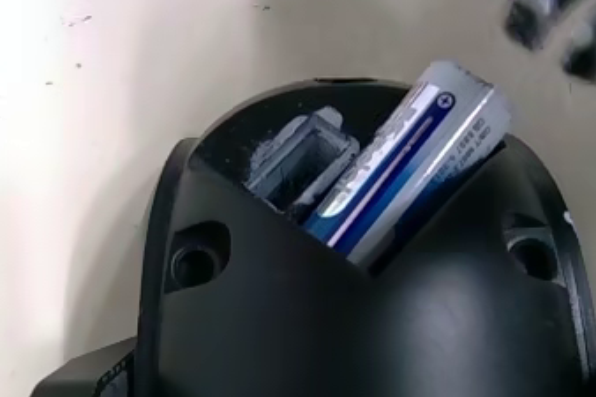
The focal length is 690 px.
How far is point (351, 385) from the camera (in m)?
0.08
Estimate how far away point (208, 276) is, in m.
0.09
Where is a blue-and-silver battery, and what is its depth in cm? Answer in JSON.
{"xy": [448, 126], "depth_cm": 8.9}
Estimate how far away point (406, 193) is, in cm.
8.5
